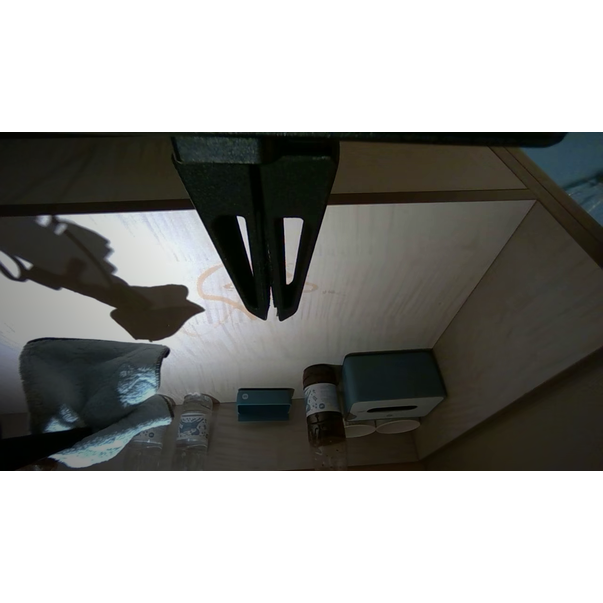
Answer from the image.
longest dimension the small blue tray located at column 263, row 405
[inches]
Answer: 5 inches
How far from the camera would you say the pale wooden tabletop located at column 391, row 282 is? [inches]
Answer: 16 inches
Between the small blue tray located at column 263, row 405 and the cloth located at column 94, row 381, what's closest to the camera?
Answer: The cloth
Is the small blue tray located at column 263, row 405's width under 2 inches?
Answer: No
